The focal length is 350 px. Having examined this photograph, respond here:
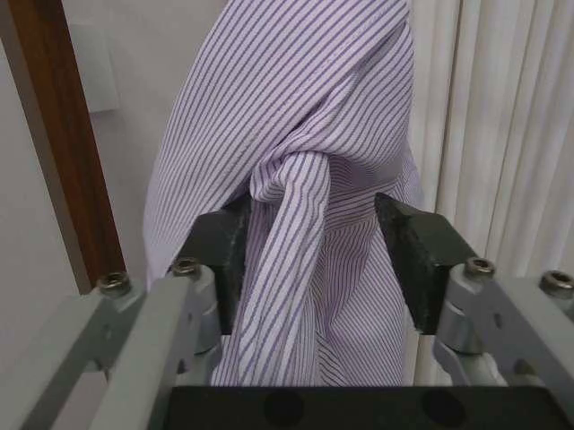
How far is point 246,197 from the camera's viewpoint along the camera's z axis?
0.559 ft

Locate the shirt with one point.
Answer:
[296,107]

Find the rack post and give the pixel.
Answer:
(54, 134)

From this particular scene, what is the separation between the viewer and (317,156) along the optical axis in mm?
155
